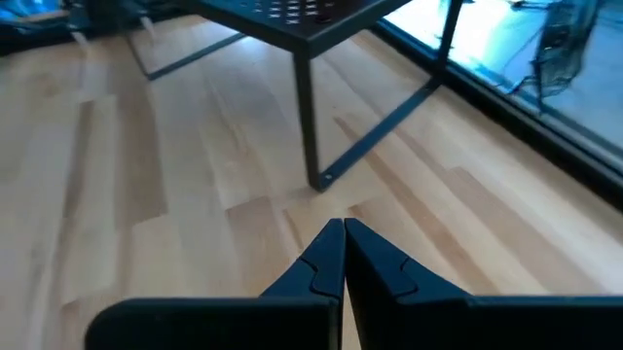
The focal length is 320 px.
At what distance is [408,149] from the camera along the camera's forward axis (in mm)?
301

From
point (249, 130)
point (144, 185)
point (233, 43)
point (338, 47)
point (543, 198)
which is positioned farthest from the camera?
point (233, 43)

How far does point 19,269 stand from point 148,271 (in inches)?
4.08

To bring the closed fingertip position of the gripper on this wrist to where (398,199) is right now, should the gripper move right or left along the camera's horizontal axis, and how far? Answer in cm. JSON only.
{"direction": "right", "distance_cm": 5.6}

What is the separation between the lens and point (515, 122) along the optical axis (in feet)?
0.979

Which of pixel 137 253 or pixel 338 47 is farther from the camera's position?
pixel 338 47

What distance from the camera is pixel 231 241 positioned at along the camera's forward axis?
0.807ft

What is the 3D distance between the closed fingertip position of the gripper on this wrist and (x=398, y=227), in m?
0.146

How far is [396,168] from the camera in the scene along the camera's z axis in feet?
0.938

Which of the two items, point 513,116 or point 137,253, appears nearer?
point 137,253

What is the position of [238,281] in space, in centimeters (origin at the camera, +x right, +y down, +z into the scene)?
(-5.6, 7.5, 22.3)

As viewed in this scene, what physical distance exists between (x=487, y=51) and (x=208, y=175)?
2.277m

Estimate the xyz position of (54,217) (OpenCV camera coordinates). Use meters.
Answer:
(-0.230, 0.036, 0.273)

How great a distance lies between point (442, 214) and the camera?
249mm

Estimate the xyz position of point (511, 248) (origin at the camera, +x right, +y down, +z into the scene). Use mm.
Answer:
(139, 52, 225)

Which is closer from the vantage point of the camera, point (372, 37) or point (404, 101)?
point (404, 101)

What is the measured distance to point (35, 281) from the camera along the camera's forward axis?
0.766 ft

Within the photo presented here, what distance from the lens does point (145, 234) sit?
25.5cm

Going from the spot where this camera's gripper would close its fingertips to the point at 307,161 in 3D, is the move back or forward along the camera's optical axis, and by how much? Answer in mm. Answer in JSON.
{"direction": "forward", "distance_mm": 140}

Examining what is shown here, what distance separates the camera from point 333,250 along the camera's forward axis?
0.257 ft

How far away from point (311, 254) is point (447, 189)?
0.220 m

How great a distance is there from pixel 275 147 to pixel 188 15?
427 mm

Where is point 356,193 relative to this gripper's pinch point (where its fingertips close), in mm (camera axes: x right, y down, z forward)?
(22, -3, 160)

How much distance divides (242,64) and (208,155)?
18.1 centimetres

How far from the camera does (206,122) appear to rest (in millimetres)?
352

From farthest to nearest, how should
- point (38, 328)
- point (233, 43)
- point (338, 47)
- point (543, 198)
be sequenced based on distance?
point (233, 43) > point (338, 47) > point (543, 198) > point (38, 328)

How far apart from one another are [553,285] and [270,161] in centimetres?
23.9
